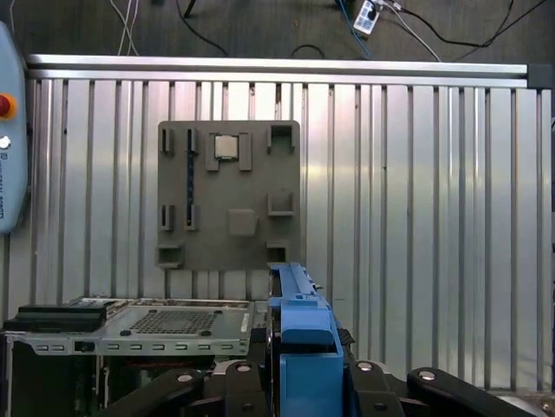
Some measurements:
gripper aperture needed for the small square chip at (227, 146)? Reply in plain English.
Answer:
The small square chip at (227, 146) measures 33 millimetres across.
the worktop at (416, 218) vs the disk at (303, 348), which is further away
Reply in plain English.
Answer:
Of the worktop at (416, 218) and the disk at (303, 348), the more remote from the camera is the worktop.
